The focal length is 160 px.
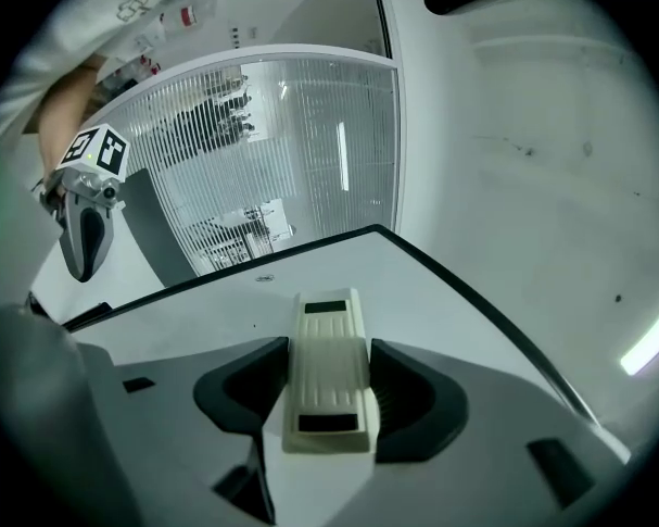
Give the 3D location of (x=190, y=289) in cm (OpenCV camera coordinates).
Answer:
(-20.6, 3.9, 20.1)

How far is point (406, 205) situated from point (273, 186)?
3.184 ft

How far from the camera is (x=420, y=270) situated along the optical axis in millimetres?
194

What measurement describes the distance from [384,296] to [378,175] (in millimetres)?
1031

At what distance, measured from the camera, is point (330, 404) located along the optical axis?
0.074 metres

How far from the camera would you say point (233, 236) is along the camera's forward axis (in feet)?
2.812

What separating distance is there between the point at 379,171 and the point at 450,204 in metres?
0.941

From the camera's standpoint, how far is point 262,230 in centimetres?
90.3

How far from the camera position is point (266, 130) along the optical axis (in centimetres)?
63.7

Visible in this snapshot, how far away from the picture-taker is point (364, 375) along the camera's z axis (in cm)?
8.5

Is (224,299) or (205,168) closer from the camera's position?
(224,299)

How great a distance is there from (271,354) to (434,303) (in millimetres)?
160

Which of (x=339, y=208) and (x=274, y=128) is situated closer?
(x=274, y=128)

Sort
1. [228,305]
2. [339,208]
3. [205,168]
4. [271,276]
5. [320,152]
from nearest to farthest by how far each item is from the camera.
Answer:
[228,305], [271,276], [205,168], [320,152], [339,208]

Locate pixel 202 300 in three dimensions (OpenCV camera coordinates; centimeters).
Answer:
(-16.8, 4.9, 18.4)

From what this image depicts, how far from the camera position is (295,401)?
0.076 meters

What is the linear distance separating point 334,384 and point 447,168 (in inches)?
66.47

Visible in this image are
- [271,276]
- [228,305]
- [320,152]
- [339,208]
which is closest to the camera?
[228,305]

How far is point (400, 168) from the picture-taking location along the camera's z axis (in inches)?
38.26

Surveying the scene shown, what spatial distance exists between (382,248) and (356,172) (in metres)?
0.856

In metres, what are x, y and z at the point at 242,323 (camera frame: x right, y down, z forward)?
(-0.092, 0.063, 0.157)

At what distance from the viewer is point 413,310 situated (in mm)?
151

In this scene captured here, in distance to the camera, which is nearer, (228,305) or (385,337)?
(385,337)
